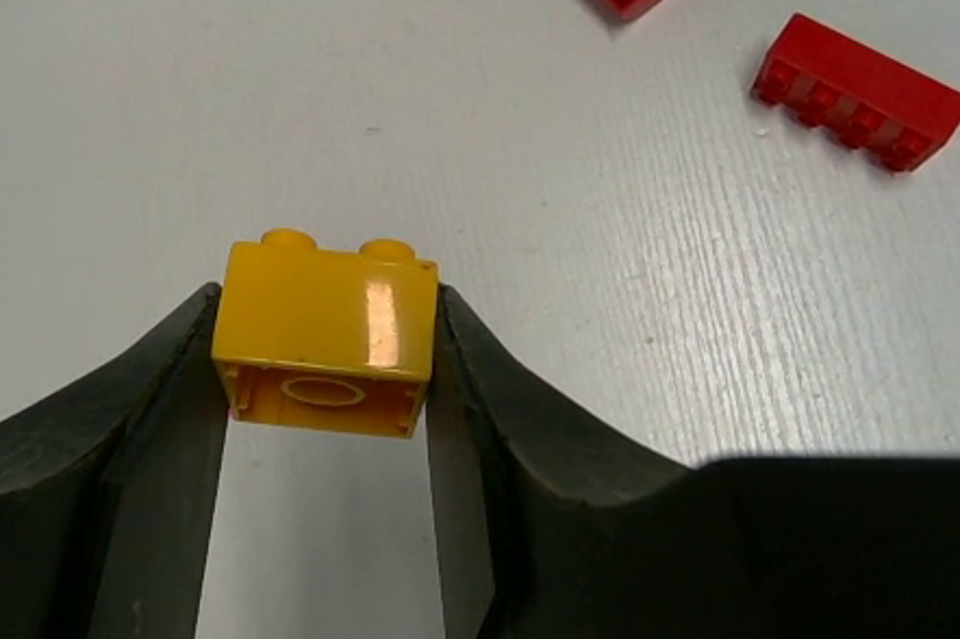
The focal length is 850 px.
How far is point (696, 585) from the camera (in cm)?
3.8
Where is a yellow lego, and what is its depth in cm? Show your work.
Pixel: (324, 333)
Edge pixels: (217, 321), (431, 342)
Size in the image = √((431 − 217)² + (342 − 321)²) = 215 px
True size ≈ 3.1 cm
Distance from the camera = focal length × true size ÷ size in the image = 850 × 3.1 ÷ 215 = 12.3 cm
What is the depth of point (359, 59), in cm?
37.3
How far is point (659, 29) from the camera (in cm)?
34.2
